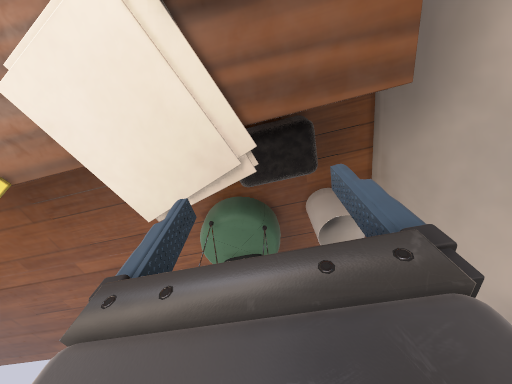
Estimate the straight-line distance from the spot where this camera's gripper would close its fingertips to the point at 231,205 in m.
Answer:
1.05

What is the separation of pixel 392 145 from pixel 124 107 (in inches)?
42.84

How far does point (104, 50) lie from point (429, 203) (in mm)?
1080

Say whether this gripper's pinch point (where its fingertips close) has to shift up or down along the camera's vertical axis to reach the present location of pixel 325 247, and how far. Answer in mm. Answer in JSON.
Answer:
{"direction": "down", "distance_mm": 17}

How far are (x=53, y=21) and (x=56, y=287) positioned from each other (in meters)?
2.40

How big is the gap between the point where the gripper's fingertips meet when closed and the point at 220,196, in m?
1.17

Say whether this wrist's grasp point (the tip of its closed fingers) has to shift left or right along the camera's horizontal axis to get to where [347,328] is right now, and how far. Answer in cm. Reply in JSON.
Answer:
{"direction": "right", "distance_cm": 1.7}

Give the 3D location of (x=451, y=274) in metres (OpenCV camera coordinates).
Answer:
(0.046, 0.020, 0.046)

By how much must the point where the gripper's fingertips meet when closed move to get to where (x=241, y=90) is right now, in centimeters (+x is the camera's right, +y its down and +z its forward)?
(-2.4, -15.8, 14.9)

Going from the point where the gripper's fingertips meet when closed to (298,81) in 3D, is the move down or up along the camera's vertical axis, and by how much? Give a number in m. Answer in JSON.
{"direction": "up", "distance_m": 0.169}

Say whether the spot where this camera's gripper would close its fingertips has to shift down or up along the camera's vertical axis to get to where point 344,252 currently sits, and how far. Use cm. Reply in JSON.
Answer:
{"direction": "down", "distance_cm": 1.7}

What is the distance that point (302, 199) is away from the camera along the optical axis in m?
1.30

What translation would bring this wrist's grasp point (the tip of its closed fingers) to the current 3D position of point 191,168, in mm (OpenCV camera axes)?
(-118, -44, 198)

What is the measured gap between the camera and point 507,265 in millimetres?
550

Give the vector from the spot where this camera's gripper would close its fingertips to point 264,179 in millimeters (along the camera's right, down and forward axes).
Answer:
(41, -65, 841)

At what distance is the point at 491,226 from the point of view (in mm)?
571

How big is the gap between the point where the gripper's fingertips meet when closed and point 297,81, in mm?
230

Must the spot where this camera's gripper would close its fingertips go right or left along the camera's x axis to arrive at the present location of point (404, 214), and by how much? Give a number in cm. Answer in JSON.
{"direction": "right", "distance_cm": 6.1}

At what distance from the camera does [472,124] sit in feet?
1.85

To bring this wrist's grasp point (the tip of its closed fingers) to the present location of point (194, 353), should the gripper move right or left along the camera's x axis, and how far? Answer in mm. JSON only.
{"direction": "left", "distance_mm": 16}
